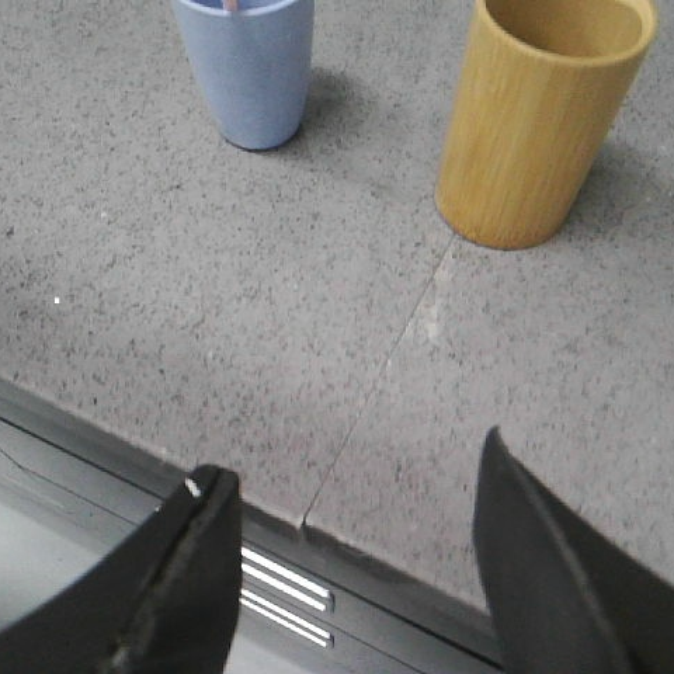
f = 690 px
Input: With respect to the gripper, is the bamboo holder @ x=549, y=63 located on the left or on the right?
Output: Right
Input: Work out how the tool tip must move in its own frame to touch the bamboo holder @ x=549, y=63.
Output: Right 8.3 cm, up 6.9 cm and forward 21.3 cm
